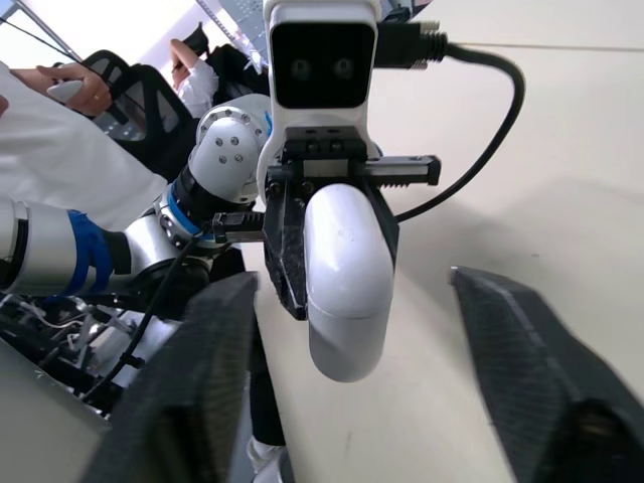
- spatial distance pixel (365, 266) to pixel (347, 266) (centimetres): 0.4
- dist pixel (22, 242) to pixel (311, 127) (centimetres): 22.3
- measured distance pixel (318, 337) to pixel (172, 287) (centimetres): 25.4
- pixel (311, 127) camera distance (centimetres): 18.3
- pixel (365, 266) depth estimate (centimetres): 8.8
